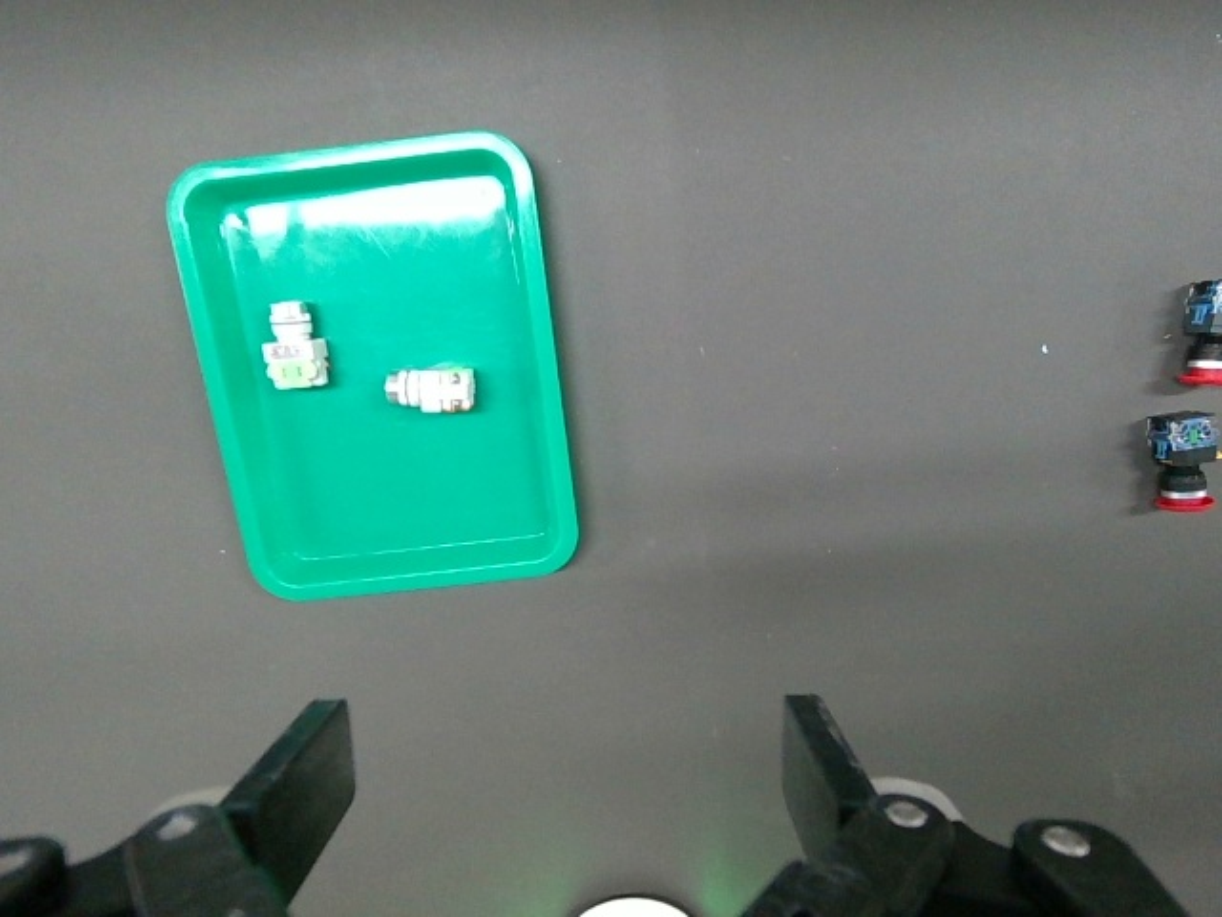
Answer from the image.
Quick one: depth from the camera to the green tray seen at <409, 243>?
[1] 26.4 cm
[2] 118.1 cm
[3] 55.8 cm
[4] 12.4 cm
[3] 55.8 cm
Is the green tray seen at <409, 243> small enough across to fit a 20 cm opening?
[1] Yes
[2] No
[2] No
